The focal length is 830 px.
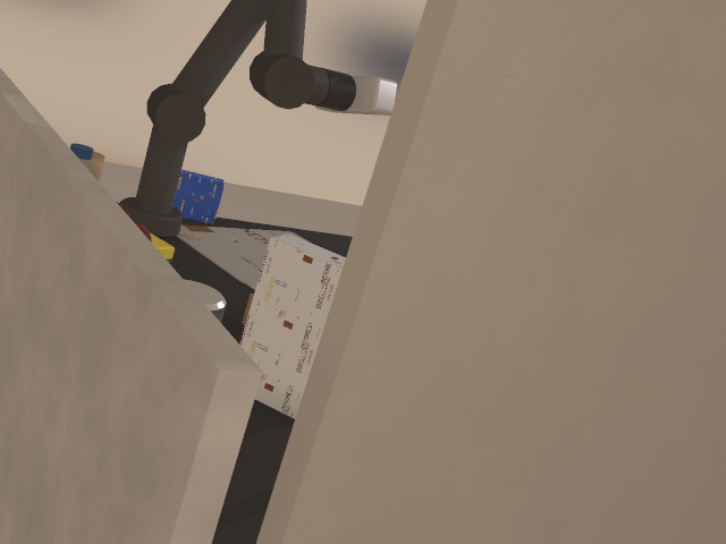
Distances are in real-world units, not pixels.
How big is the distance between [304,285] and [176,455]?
1.615 ft

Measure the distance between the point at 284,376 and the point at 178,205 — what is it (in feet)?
2.212

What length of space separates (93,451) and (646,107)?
338mm

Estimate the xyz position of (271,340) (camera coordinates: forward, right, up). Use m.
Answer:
(0.873, -0.096, -0.072)

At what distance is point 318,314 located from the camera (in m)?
0.847

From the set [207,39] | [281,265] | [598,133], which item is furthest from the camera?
[207,39]

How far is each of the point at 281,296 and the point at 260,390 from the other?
0.355 ft

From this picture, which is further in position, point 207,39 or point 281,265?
point 207,39

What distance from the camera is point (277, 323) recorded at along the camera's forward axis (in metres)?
0.867

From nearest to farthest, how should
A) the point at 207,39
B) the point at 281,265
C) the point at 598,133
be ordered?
the point at 598,133, the point at 281,265, the point at 207,39

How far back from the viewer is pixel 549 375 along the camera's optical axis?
1.470ft

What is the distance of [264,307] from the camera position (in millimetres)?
870

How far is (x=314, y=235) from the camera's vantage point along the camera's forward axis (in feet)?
5.378

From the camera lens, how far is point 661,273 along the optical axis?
0.465 meters

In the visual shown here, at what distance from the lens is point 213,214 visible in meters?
1.481

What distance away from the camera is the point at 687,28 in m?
0.397

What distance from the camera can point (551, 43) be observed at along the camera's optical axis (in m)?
0.357

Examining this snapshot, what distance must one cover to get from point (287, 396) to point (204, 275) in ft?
1.295

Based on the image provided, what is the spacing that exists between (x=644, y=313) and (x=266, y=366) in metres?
0.493

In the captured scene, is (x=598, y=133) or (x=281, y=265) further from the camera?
(x=281, y=265)

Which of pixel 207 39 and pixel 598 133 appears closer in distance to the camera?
pixel 598 133

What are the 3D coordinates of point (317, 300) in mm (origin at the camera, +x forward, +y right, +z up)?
(845, -47, -30)

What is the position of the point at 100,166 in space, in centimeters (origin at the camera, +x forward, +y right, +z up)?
(133.6, -42.2, 17.0)
